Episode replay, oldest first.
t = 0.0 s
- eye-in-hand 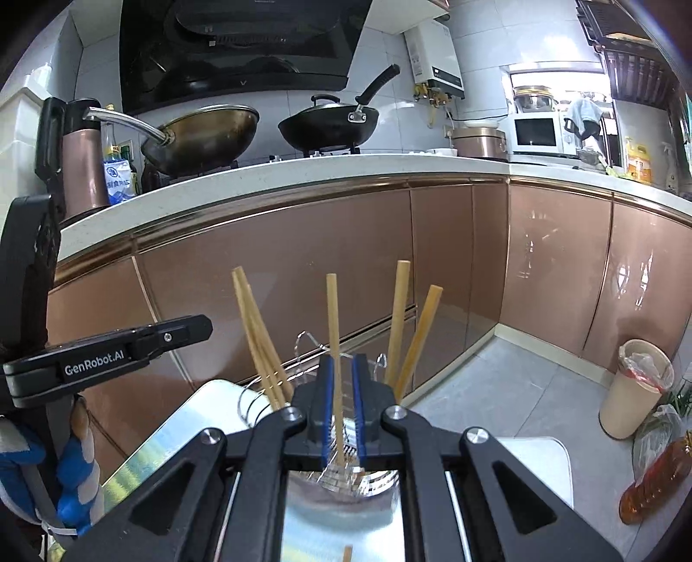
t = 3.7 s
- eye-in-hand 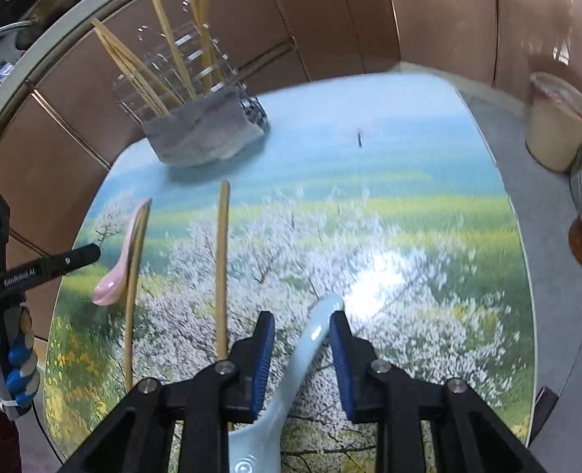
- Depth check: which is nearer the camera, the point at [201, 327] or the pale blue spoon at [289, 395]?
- The pale blue spoon at [289, 395].
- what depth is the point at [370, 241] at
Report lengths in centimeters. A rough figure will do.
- About 17cm.
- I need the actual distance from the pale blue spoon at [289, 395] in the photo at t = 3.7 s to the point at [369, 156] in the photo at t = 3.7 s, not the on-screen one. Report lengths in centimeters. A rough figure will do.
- About 19cm.
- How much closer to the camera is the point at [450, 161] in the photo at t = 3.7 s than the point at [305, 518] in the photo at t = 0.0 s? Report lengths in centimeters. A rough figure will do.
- 3cm.
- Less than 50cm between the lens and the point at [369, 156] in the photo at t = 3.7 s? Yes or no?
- Yes.
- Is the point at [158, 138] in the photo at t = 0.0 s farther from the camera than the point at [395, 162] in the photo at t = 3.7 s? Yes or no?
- Yes.
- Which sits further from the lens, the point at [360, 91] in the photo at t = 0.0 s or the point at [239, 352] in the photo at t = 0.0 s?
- The point at [360, 91] in the photo at t = 0.0 s.
